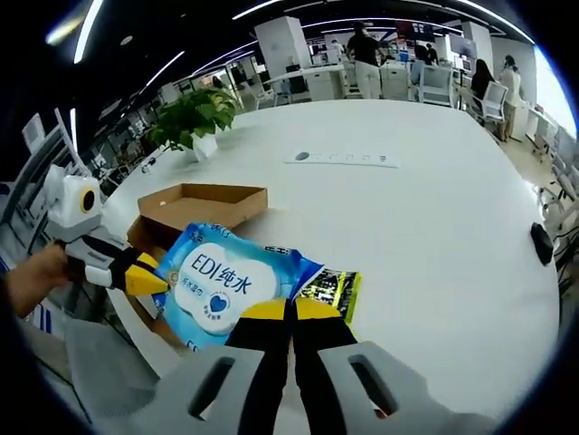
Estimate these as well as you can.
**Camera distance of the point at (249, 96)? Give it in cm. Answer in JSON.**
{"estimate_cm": 452.3}

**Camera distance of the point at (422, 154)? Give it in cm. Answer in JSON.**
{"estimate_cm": 38.1}

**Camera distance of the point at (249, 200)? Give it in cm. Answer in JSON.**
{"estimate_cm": 30.8}

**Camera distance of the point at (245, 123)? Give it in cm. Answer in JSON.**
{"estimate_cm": 89.6}

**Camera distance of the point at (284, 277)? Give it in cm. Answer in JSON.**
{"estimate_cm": 13.4}

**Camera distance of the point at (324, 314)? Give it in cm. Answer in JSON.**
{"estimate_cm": 8.5}

